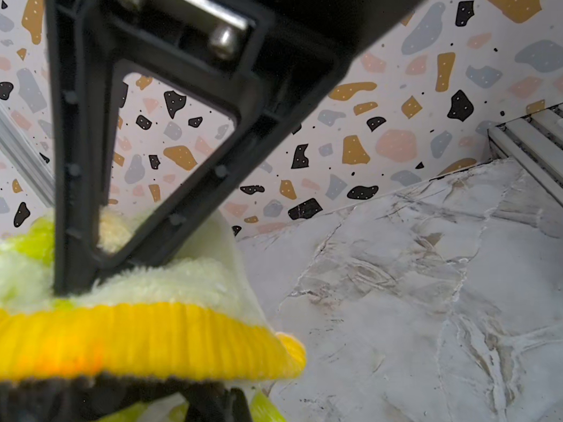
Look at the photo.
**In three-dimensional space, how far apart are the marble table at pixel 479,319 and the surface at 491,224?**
Approximately 4.8 in

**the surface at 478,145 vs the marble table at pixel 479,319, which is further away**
The surface at 478,145

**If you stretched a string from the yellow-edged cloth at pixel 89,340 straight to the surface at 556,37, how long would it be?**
Approximately 25.4 in

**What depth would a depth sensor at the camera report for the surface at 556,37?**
Approximately 21.1 in

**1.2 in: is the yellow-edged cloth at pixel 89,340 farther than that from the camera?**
Yes

